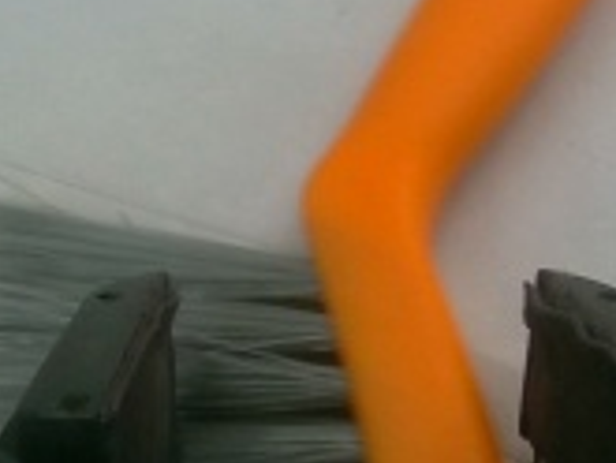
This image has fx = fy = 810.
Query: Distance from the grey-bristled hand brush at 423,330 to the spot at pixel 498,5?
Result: 5.9cm
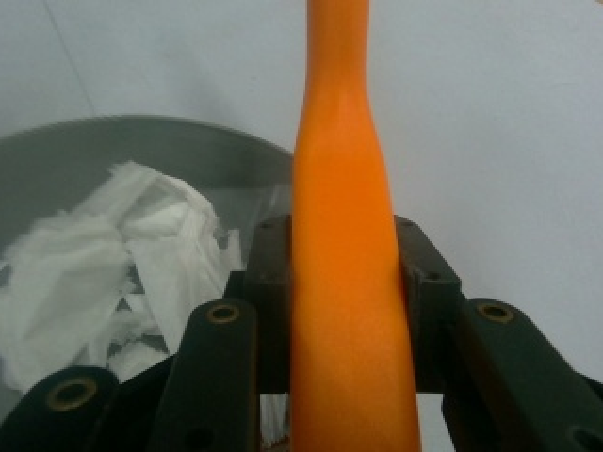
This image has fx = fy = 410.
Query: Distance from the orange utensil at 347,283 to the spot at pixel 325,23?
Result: 6.9cm
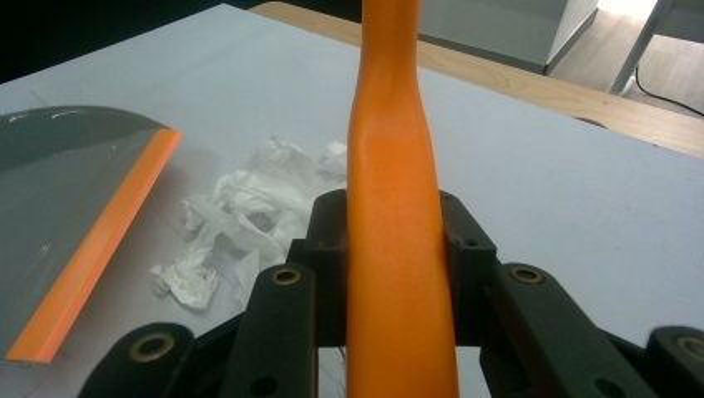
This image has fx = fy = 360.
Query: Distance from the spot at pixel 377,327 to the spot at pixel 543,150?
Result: 27.9cm
